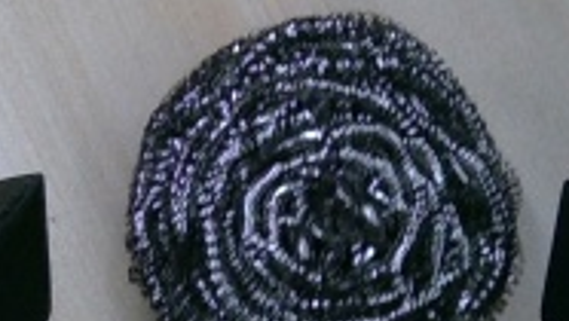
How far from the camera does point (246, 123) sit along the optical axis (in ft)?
0.312

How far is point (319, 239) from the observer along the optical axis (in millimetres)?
91

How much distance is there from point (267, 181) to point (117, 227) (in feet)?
0.160

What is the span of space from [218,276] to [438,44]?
70mm

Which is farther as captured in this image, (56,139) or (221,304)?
(56,139)

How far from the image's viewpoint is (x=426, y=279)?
9.1cm

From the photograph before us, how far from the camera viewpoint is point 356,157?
3.64 inches

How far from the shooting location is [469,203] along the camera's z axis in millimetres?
93

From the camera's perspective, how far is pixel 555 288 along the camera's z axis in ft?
0.319

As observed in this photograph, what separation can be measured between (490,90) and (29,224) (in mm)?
91

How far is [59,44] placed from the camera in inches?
5.24

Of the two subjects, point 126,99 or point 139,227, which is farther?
point 126,99

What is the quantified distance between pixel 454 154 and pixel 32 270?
0.195 ft

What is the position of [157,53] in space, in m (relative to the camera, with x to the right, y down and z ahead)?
(-0.026, -0.022, 0.133)

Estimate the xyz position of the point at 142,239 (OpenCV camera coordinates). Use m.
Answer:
(-0.021, 0.012, 0.097)

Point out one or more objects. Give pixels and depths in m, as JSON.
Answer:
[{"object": "round steel-wool scourer", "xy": [325, 206], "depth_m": 0.092}]

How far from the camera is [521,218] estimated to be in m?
0.132
